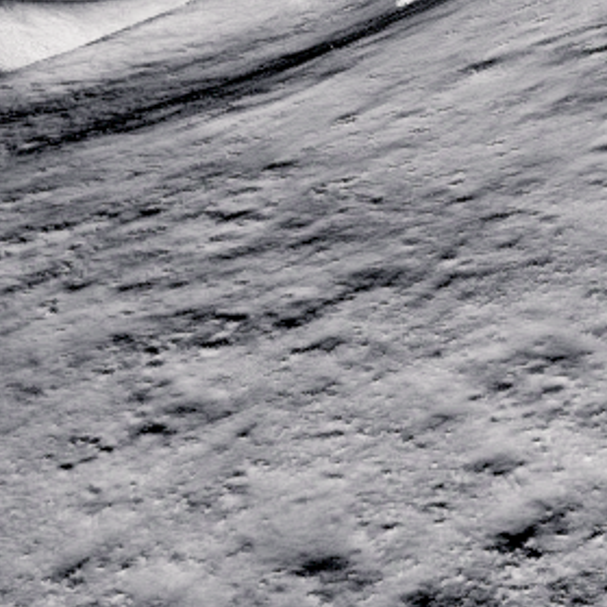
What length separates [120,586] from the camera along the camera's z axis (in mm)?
9262

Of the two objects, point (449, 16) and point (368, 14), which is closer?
point (449, 16)

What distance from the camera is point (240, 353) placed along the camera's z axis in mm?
12527

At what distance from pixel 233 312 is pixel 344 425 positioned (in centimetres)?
451

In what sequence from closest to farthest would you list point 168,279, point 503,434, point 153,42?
point 503,434 → point 168,279 → point 153,42

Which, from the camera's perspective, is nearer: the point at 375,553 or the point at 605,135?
the point at 375,553

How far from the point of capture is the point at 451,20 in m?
24.6

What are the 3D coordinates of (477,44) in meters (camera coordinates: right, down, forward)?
(5.54, -8.23, 20.96)

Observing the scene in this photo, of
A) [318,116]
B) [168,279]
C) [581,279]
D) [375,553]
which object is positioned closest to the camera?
[375,553]

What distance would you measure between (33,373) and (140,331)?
2179 mm

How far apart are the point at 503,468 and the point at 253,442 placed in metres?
3.77

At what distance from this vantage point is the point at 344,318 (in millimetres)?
12191

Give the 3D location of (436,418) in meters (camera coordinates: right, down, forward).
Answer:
(1.84, 1.54, 9.45)

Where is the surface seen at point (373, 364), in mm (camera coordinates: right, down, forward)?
(1135, 918, 10907)

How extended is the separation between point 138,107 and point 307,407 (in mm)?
31281

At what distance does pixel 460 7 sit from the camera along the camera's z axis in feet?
85.3

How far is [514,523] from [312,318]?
19.0 feet

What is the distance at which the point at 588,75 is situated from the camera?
15940 mm

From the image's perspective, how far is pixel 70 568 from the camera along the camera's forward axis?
388 inches

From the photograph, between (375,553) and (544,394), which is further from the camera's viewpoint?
(544,394)

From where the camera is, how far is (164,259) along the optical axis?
56.1 feet

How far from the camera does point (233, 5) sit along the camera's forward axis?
200 feet

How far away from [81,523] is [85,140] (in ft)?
85.7
